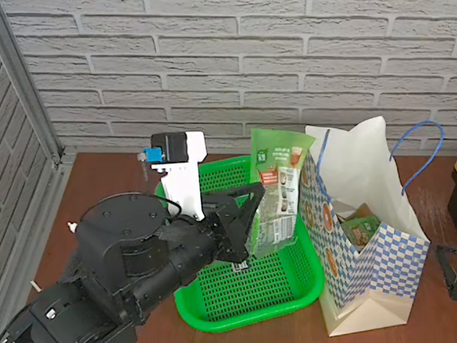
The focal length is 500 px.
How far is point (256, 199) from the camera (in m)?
0.587
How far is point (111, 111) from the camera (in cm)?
117.5
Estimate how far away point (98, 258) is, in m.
0.398
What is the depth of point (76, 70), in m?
1.092
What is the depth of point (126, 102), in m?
1.156
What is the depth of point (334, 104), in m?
1.155
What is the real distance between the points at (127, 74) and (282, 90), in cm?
34.1
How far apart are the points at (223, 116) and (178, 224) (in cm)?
69.3
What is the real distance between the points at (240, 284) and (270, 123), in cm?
41.5
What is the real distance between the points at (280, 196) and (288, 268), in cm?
39.9
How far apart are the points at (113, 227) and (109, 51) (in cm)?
75.6
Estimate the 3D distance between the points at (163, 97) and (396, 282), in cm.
66.1
